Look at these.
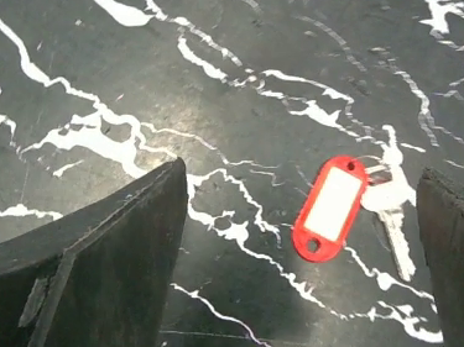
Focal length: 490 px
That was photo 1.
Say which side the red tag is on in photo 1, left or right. Right.
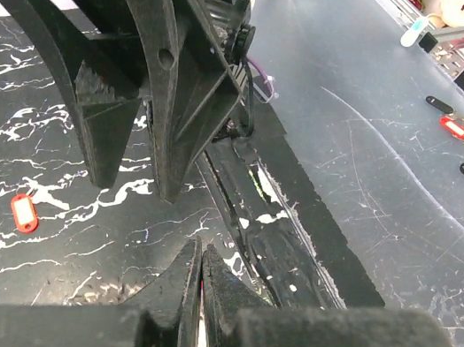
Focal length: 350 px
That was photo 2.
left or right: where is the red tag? Left.
